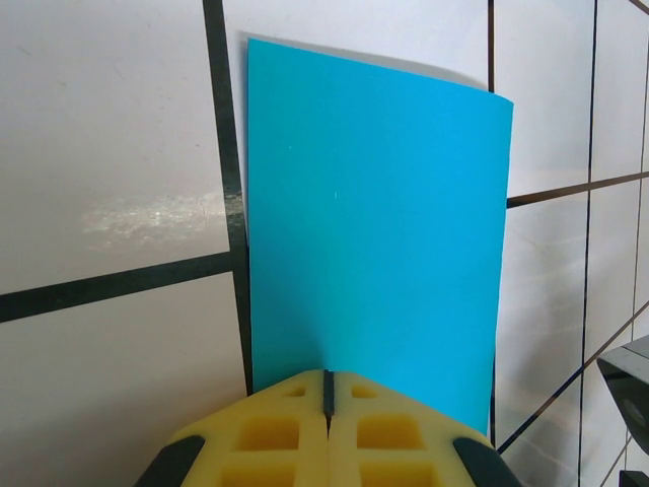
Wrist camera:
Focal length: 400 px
[request] how much deeper in the frame is the spot at column 457, row 252 than the spot at column 77, row 381
Tell me briefly.
[reply] Looks like 63 mm.
[request] Give the depth of the spot at column 34, row 419 relative to the camera. Tell me briefly.
[reply] The spot at column 34, row 419 sits about 60 mm away.
[request] Checking: how far is the spot at column 92, row 310 from my camera right now? Tell me briefly.
[reply] Its depth is about 64 mm.
